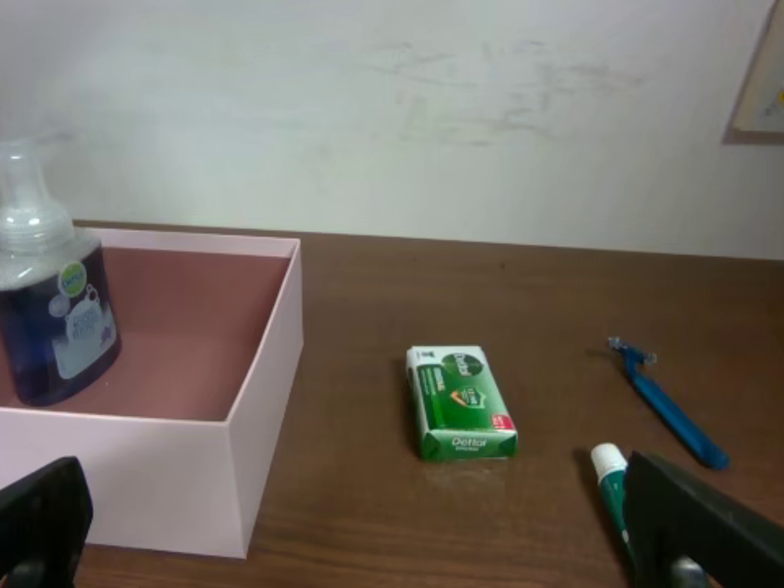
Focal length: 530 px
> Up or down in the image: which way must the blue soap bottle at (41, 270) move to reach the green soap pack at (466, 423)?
down
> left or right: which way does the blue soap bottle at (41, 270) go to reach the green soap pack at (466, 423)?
right
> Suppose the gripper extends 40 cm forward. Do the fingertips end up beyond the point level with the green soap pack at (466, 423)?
yes
